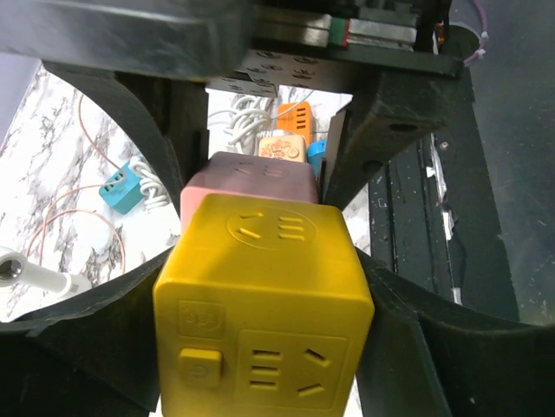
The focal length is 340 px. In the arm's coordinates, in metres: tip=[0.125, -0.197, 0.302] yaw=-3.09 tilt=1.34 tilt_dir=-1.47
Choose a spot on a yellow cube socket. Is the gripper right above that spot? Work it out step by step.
Yellow cube socket: at (264, 307)
Going straight down, the gripper lands at: (265, 255)
Offset right in the image ≈ 0.014 m
Offset up in the image ≈ -0.033 m
Image right, in the arm's axes = (cos(yaw), sin(yaw)) = (cos(-3.09), sin(-3.09)) = (-0.999, -0.052)
Image up, in the arm's axes = (-sin(yaw), cos(yaw)) = (0.052, -0.999)
Move = offset right × image right + offset up × image up = 0.014 × (-0.999, -0.052) + (-0.033) × (0.052, -0.999) = (-0.016, 0.032) m
New position = tip + move = (0.125, -0.197) + (-0.016, 0.032) = (0.109, -0.165) m
Length of the move = √((-0.016)² + 0.032²) = 0.036 m
Lined up (within 0.02 m)? 0.036 ≥ 0.02, so no
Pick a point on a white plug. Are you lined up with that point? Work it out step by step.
White plug: at (16, 269)
Going straight down, the gripper lands at: (265, 255)
Offset right in the image ≈ -0.316 m
Offset up in the image ≈ 0.056 m, ignoring height (the point only appears below the landing spot because of the viewpoint)
Image right, in the arm's axes = (cos(yaw), sin(yaw)) = (cos(-3.09), sin(-3.09)) = (-0.999, -0.052)
Image up, in the arm's axes = (-sin(yaw), cos(yaw)) = (0.052, -0.999)
Move = offset right × image right + offset up × image up = -0.316 × (-0.999, -0.052) + 0.056 × (0.052, -0.999) = (0.319, -0.040) m
New position = tip + move = (0.125, -0.197) + (0.319, -0.040) = (0.444, -0.237) m
Length of the move = √(0.319² + (-0.040)²) = 0.321 m
Lined up (within 0.02 m)? 0.321 ≥ 0.02, so no
